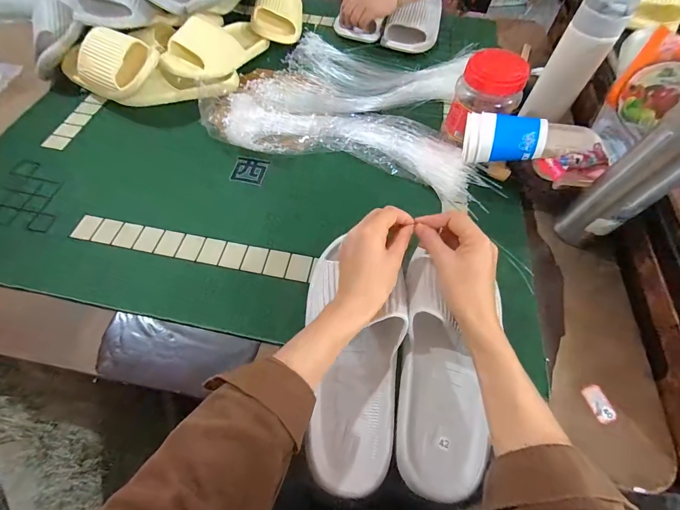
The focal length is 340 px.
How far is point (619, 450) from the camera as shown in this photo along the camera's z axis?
36.8 cm

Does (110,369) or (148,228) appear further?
(148,228)

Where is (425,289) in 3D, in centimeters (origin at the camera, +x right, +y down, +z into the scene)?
(9.4, 3.8, 38.4)

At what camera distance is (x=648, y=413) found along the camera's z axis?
0.390 metres

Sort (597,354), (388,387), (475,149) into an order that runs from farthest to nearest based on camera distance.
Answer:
(475,149) > (597,354) > (388,387)

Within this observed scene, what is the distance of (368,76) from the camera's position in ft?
2.290

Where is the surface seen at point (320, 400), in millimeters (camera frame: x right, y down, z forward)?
(-21, 149, 354)

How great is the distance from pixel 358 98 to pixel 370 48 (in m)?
0.159

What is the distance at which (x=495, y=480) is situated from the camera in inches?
11.47

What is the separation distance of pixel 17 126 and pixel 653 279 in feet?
3.336

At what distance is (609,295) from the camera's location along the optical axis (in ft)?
1.489

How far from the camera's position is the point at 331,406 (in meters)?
0.355

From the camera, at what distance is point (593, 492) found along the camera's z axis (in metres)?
0.246

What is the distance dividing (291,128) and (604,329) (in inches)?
20.41

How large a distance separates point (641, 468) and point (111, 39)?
0.952m

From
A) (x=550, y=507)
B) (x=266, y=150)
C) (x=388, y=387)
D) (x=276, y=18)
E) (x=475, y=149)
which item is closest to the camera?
(x=550, y=507)

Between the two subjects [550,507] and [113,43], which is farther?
[113,43]

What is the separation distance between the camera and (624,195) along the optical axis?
0.428m

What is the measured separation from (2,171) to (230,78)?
1.478 ft

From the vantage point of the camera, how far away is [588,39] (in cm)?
47.1

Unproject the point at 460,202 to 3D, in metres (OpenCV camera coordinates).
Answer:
(0.181, -0.080, 0.516)

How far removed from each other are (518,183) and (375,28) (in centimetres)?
47.5

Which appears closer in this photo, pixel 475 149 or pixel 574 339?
pixel 574 339
